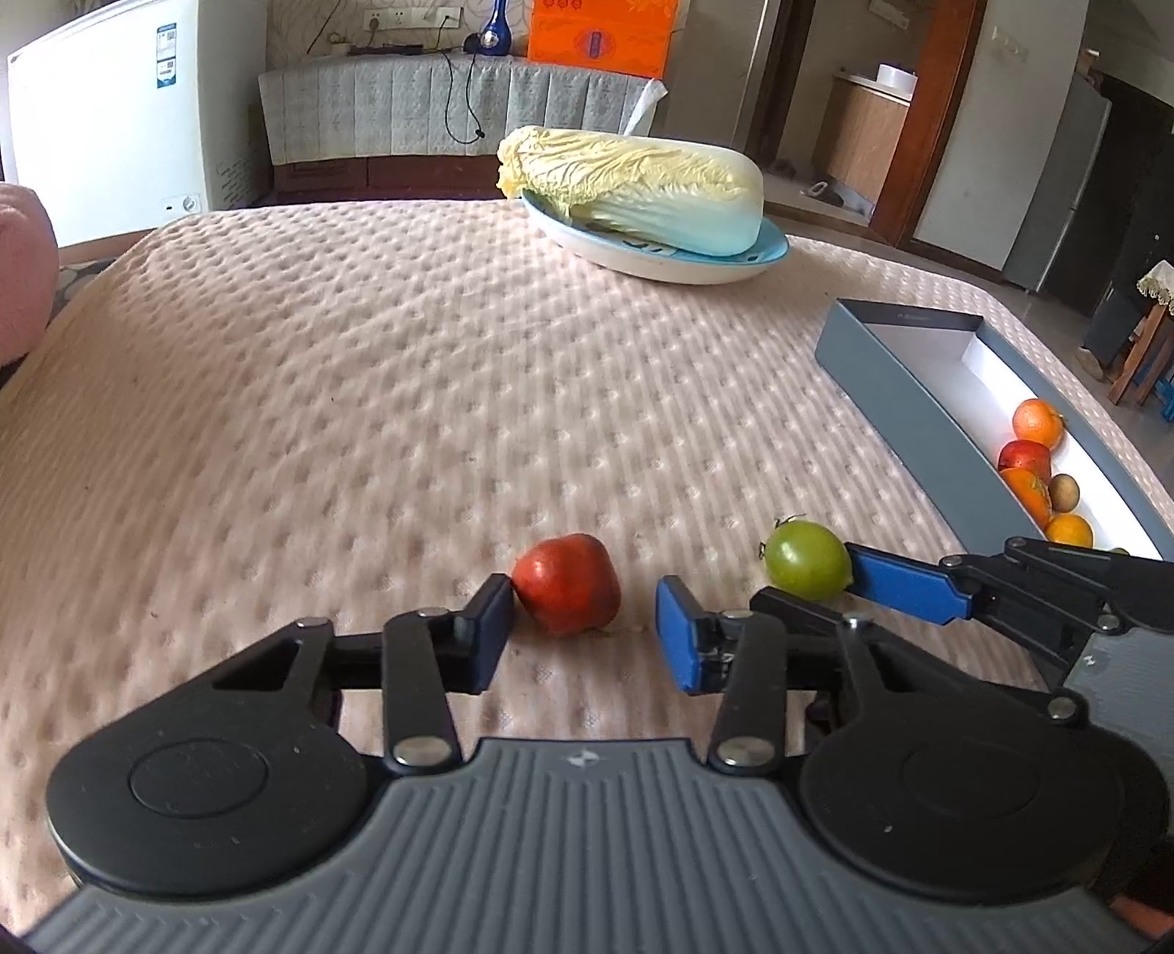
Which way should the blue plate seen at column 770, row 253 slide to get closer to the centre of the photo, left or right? left
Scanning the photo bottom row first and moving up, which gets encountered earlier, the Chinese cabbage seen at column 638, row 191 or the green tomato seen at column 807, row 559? the green tomato
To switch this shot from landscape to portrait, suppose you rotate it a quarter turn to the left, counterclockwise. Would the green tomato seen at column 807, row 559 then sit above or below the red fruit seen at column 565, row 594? above
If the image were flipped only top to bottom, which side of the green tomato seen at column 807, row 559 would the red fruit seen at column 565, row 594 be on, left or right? left
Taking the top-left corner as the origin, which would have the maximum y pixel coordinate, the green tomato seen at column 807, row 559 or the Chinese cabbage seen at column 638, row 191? the green tomato
